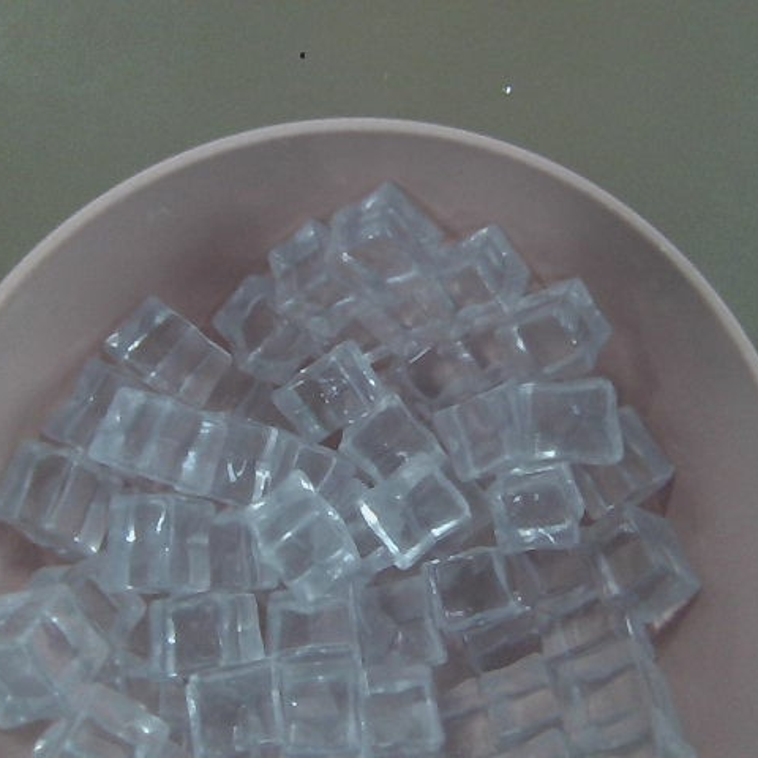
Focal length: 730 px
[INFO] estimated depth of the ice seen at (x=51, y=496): 17.6 centimeters
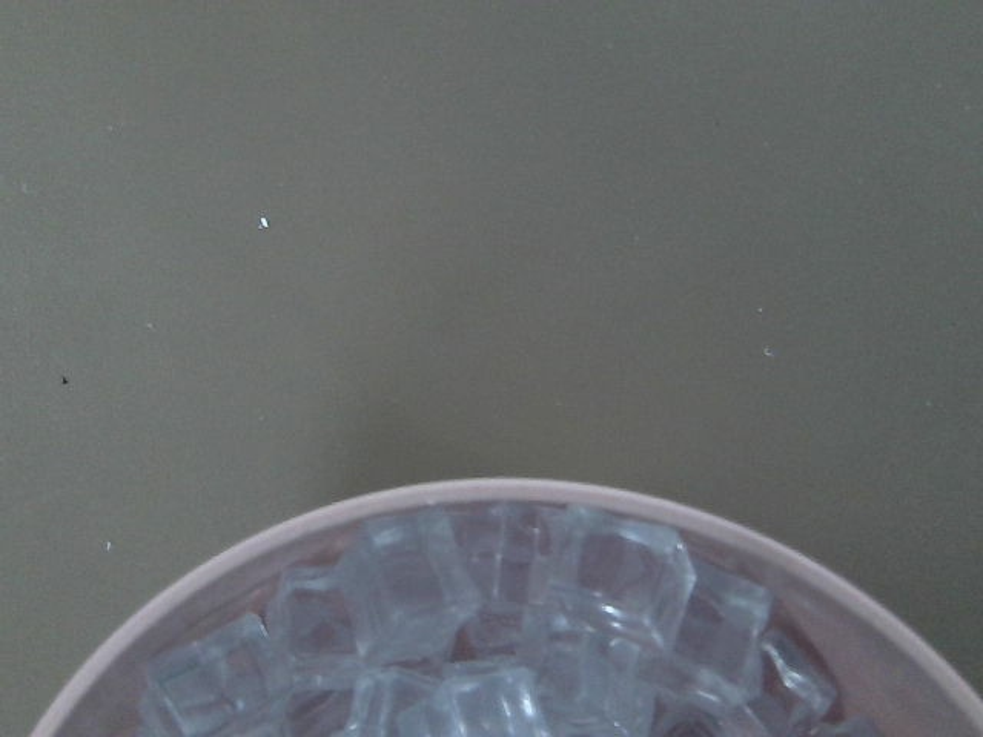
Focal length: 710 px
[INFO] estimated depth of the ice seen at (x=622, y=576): 15.0 centimeters
